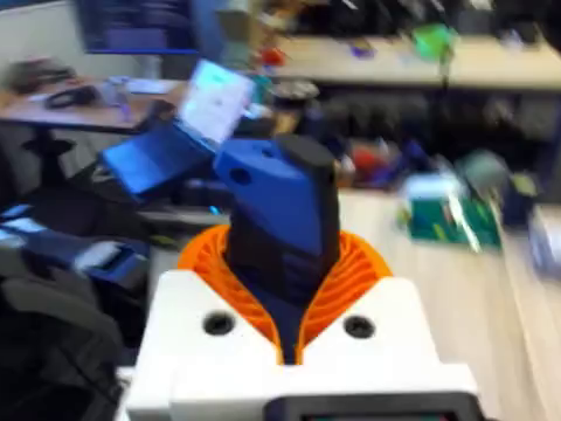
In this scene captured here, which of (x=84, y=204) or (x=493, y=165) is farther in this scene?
(x=84, y=204)

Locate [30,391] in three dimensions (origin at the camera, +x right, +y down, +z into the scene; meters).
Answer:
(-0.970, 0.703, 1.659)

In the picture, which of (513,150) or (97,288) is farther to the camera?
(513,150)

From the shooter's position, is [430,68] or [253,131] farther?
[430,68]

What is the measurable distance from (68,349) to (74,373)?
134 mm

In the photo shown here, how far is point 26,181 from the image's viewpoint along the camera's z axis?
2.488 meters

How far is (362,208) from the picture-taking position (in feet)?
3.034

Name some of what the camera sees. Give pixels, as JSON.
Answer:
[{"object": "screwdriver", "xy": [283, 228]}]

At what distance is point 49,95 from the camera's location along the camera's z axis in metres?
1.990

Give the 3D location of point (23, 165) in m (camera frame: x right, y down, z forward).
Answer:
(-1.494, -0.263, 2.466)

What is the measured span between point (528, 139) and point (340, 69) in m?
1.011

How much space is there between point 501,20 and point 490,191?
6.335m

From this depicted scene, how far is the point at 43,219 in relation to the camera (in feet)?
5.784

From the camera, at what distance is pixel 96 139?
119.53 inches

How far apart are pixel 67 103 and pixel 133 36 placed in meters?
0.435

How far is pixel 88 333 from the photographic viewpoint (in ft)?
6.139

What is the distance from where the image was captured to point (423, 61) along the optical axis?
2382 millimetres

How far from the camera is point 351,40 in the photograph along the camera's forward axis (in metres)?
2.875
